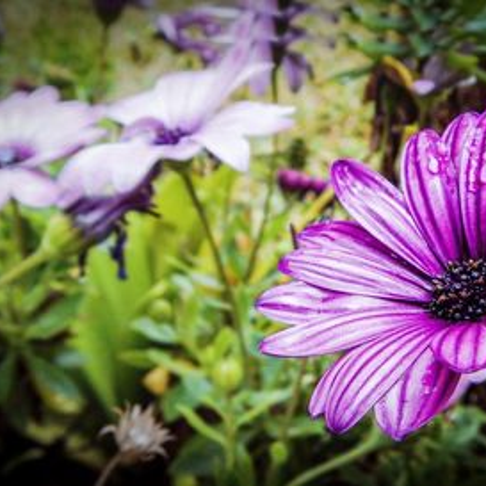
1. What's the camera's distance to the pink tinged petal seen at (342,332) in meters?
0.124 m.
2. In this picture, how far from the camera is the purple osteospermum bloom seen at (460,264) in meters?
0.141 m.
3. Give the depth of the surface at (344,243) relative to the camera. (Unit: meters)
0.138 m.
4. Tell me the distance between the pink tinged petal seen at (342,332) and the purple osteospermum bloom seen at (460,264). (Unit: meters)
0.026 m.
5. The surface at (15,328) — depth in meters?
0.265 m.
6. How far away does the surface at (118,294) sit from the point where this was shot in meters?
0.268 m.
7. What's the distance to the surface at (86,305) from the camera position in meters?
0.262 m.
